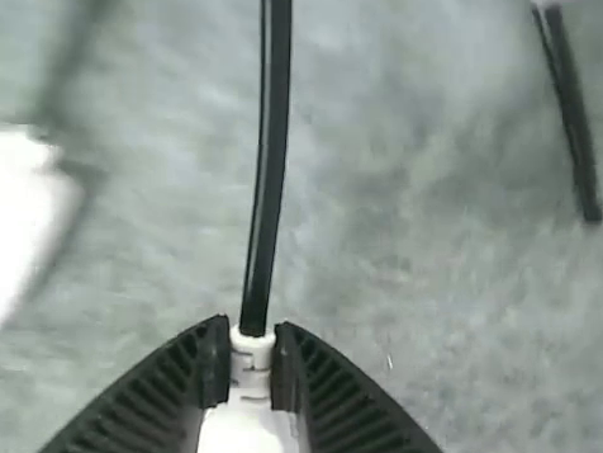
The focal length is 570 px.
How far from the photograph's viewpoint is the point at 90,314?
0.173 meters

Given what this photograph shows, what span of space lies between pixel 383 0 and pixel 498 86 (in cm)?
3.7

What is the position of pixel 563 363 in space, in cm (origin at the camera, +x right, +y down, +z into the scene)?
(8.3, 4.3, 18.2)

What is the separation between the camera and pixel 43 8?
0.471 feet

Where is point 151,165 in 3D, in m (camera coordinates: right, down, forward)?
(-0.041, -0.017, 0.158)

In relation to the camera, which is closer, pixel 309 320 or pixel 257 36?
pixel 257 36

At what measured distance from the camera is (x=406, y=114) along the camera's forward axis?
0.504 feet

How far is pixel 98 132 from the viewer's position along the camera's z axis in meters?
0.154

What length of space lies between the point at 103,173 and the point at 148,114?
0.070 ft

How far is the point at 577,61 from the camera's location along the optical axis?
0.150 meters

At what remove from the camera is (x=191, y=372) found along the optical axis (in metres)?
0.110

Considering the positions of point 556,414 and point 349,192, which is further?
point 556,414

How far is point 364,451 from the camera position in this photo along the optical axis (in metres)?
0.091

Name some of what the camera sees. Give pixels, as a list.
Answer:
- plug (245, 443)

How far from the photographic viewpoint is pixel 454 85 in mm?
151

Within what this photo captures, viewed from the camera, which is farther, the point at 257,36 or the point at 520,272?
the point at 520,272

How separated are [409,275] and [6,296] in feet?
0.370

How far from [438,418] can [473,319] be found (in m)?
0.037
